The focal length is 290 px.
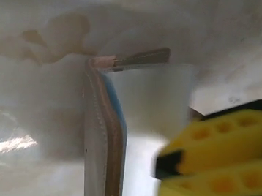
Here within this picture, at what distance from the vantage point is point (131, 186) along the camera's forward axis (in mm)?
160

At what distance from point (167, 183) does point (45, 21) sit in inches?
4.27

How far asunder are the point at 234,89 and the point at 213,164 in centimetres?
12.2

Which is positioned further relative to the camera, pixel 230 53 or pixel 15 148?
pixel 230 53

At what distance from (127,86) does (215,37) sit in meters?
0.11

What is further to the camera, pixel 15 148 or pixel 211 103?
pixel 211 103

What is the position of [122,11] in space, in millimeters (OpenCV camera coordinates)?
(-6, -53, 182)

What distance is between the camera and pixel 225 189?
0.387 ft

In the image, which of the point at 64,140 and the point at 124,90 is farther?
the point at 64,140

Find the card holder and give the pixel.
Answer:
(105, 159)

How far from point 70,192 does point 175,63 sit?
0.12 m

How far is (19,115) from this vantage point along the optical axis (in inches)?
6.75

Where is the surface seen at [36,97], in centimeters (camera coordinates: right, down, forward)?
(-5.8, 0.0, 17.3)

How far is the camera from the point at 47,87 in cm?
17.4

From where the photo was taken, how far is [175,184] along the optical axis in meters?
0.12

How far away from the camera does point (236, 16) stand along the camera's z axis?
0.23 meters

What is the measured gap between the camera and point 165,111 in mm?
160

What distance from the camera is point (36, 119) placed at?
178 millimetres
